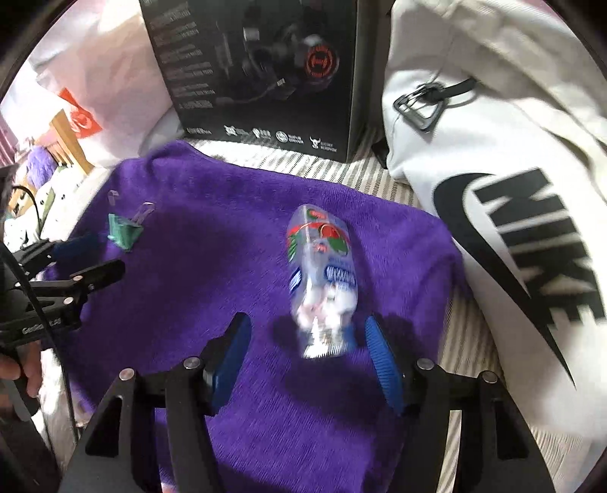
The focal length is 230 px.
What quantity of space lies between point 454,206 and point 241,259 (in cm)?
14.1

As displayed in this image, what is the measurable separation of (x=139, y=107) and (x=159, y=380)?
28.3 centimetres

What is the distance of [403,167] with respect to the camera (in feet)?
0.498

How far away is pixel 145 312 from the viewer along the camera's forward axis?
14.2 cm

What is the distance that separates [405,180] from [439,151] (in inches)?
2.19

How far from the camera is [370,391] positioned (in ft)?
0.375

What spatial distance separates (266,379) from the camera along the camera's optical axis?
0.121 m

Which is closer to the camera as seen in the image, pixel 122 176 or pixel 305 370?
pixel 305 370

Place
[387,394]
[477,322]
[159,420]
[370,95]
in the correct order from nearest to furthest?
[387,394], [159,420], [477,322], [370,95]

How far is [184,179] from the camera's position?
171 mm

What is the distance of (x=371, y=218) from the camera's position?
14.0 centimetres

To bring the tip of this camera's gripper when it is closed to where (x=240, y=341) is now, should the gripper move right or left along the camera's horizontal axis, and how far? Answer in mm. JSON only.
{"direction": "left", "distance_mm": 31}

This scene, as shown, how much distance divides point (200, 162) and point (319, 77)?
11.5cm

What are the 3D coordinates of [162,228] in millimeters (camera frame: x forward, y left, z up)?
(174, 128, 25)

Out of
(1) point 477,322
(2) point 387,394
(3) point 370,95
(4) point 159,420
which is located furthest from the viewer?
(3) point 370,95

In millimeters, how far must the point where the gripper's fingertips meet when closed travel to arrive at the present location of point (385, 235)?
69

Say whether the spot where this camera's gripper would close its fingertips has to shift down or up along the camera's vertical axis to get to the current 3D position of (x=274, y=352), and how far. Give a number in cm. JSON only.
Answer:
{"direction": "down", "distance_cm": 1.9}

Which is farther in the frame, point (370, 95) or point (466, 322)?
point (370, 95)

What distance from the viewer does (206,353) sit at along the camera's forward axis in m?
0.079

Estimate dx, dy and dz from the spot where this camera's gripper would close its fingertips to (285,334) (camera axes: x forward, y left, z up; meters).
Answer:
(0.004, 0.015, -0.009)

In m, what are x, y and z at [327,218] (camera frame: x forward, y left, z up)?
(0.129, -0.011, 0.022)

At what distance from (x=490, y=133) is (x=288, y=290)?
15.2cm

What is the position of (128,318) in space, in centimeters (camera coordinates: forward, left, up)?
(13.9, 14.2, -4.8)

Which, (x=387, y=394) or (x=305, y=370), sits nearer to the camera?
(x=387, y=394)

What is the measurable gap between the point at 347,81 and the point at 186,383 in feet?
0.641

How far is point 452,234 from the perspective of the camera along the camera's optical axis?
120mm

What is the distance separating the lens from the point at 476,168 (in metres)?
0.093
